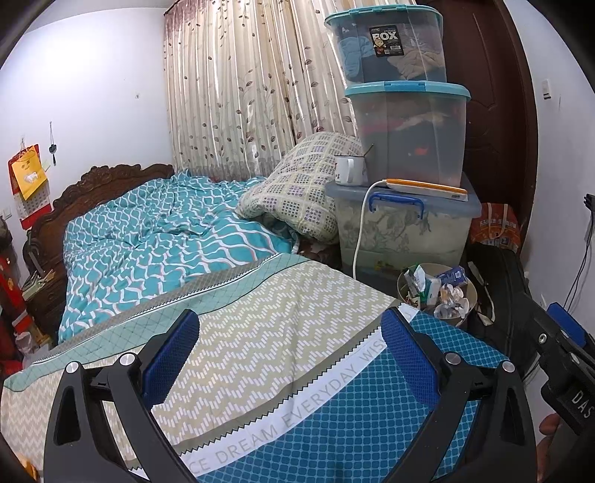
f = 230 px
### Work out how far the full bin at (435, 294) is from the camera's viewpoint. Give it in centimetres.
The camera is 44.8 centimetres from the full bin at (435, 294).

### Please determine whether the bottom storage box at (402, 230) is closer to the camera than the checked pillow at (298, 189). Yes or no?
yes

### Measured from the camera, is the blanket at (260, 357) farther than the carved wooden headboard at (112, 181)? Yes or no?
no

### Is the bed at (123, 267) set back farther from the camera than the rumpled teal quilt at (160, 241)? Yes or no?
no

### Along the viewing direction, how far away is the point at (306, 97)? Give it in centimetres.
The depth is 115.9 centimetres.

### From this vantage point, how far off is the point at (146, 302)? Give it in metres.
0.522 metres or so.

